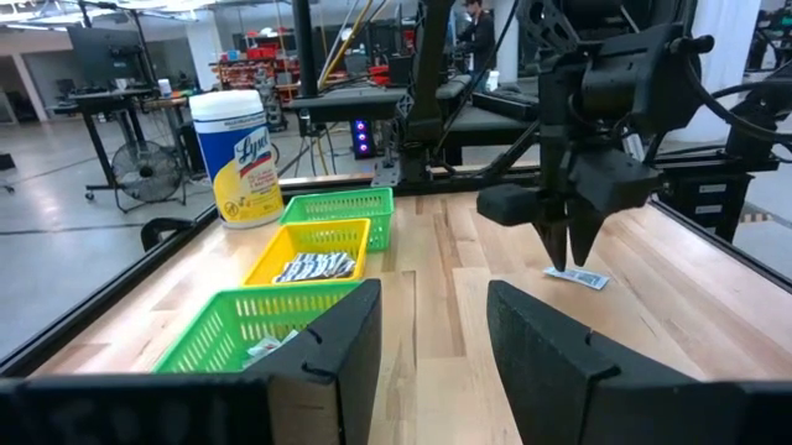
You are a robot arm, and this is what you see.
Query: In a mirror-image copy of this photo, is the fan near (146, 167) to the right or left of the white packet near (587, 278)?
[A] left [B] right
Result: B
Query: From this camera angle, which side of the fan near (146, 167) should you avoid searching to find the white packet near (587, 278): right or left?
[A] right [B] left
Result: B
